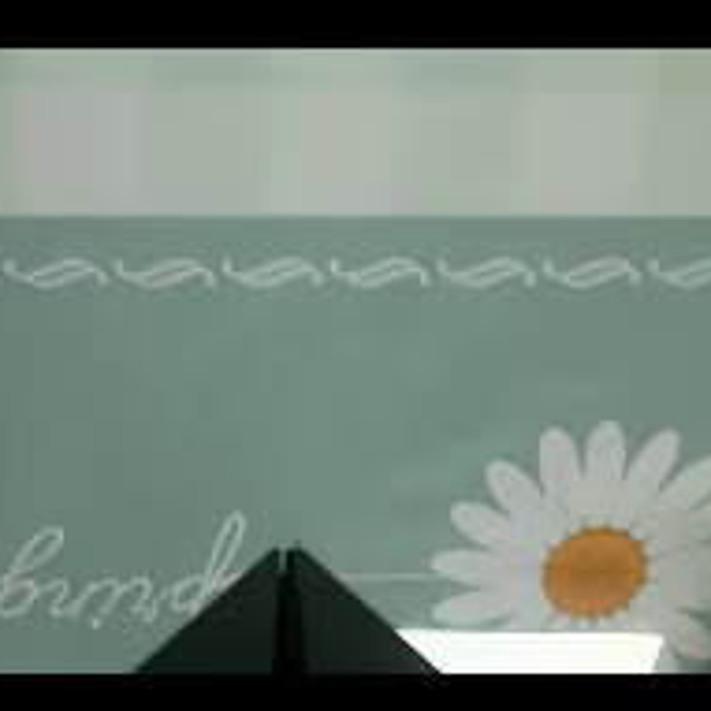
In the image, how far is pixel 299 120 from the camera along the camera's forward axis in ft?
0.909

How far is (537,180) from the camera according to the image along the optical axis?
0.290 meters

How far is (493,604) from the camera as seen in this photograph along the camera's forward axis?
1.060 ft

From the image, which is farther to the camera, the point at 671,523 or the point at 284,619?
the point at 671,523

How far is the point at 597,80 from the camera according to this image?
285 millimetres

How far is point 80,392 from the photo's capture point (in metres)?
0.286

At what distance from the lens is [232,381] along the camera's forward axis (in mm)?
292

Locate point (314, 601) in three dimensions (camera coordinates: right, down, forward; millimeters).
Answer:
(-8, 47, 160)

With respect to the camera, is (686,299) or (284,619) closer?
(284,619)

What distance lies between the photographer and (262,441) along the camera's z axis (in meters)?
0.297

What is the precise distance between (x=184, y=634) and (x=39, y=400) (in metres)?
0.168

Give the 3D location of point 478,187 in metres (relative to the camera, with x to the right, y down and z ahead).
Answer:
(0.040, -0.054, 0.288)

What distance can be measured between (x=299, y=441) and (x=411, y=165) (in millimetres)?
100

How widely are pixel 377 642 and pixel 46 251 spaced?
190 millimetres

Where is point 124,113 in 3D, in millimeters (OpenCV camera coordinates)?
(-73, -77, 270)

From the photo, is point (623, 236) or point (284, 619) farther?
point (623, 236)

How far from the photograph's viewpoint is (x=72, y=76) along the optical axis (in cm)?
26.6

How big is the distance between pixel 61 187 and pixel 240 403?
0.303 ft

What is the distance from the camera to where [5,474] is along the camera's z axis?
0.948ft

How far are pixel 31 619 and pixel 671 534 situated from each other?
239mm

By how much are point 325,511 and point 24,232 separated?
0.141 meters
